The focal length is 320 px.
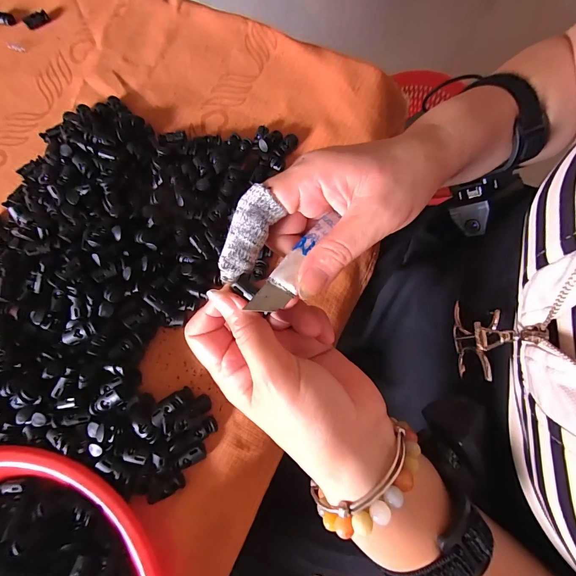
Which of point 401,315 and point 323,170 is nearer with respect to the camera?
point 323,170

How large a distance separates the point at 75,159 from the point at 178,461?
28.2 centimetres

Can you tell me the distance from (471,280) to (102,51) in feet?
1.43

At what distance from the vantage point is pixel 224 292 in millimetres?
175

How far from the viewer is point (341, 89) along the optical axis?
339mm

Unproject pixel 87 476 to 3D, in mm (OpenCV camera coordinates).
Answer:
(-146, 136, 233)

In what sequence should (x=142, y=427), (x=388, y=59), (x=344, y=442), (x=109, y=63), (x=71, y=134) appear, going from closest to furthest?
(x=344, y=442), (x=142, y=427), (x=71, y=134), (x=109, y=63), (x=388, y=59)

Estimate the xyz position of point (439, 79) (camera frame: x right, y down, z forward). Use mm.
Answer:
(297, -410, 631)

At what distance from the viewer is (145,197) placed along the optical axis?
29.4 centimetres

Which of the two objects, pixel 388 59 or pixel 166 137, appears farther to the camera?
pixel 388 59

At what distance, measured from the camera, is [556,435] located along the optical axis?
14.1cm

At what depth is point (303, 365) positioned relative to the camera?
0.17m

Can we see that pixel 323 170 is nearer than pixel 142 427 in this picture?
Yes

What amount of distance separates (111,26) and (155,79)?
89 millimetres

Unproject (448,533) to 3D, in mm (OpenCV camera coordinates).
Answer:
(82, 126, 168)

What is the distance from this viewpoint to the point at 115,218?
0.27 meters

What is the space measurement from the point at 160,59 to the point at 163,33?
3.3 centimetres

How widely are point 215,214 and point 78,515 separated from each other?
248 mm

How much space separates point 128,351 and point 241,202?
16.5 cm

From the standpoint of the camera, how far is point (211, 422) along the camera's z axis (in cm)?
25.6

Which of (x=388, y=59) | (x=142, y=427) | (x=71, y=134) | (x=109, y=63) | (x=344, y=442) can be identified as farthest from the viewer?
(x=388, y=59)

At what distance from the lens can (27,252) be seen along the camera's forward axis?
25.9cm

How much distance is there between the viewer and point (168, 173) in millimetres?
292
